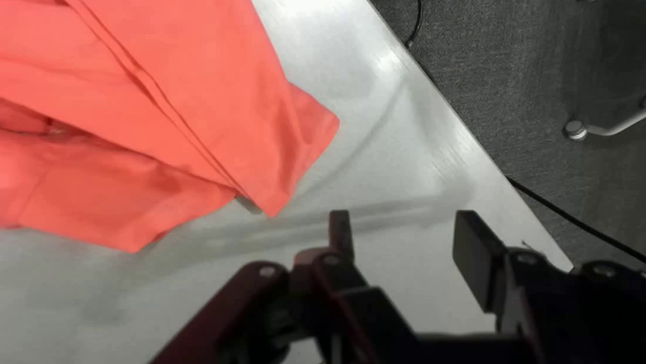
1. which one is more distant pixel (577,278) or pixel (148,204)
pixel (148,204)
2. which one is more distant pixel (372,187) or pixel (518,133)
pixel (518,133)
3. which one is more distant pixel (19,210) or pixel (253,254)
pixel (253,254)
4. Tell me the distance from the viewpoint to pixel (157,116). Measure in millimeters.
approx. 286 mm
